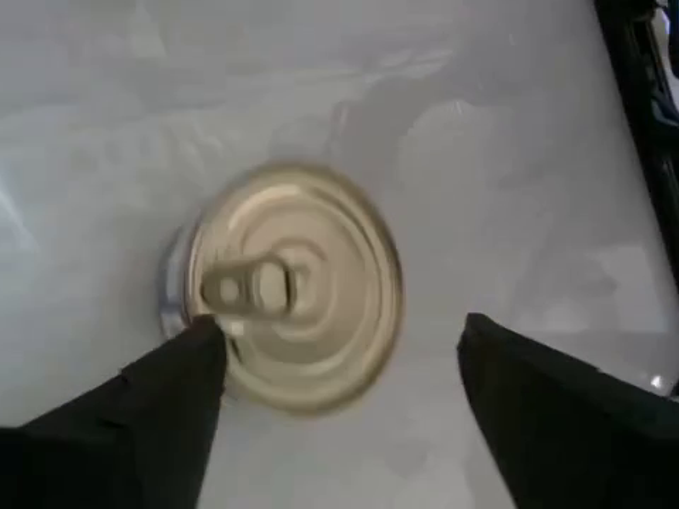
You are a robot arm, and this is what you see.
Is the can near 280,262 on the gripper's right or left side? left
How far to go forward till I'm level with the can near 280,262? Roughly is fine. 4 centimeters
